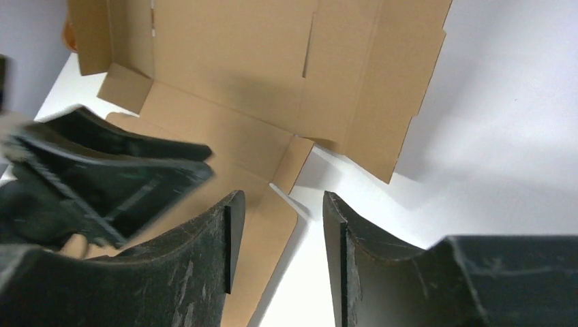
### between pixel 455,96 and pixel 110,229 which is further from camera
pixel 455,96

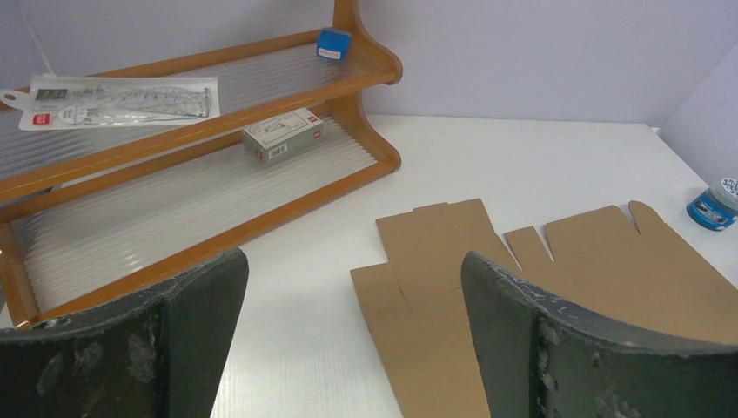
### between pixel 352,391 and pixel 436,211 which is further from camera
pixel 436,211

